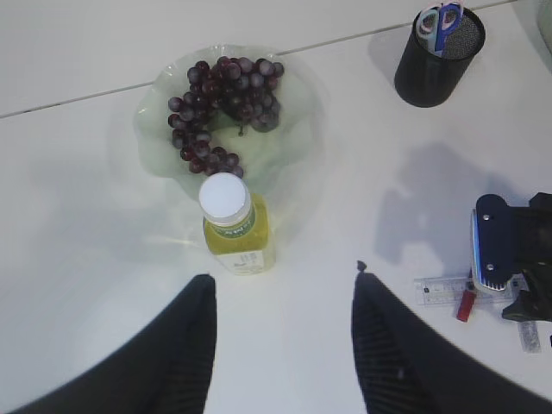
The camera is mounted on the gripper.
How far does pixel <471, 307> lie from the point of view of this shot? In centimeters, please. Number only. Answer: 48.7
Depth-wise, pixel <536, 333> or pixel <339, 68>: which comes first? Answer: pixel <536, 333>
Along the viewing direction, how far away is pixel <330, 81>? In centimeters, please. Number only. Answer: 60.7
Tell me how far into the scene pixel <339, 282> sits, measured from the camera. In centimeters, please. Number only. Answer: 51.0
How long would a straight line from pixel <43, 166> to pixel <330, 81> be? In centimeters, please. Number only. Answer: 41.4
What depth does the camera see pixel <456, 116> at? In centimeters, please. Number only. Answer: 57.8
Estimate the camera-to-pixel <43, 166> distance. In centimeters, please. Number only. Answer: 58.2
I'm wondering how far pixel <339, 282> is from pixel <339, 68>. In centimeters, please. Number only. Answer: 30.5
